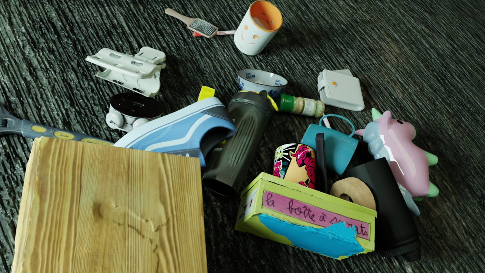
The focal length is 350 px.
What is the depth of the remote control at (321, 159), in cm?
68.9
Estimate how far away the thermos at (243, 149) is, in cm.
67.6
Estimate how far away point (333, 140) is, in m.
0.687
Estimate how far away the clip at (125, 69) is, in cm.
69.1
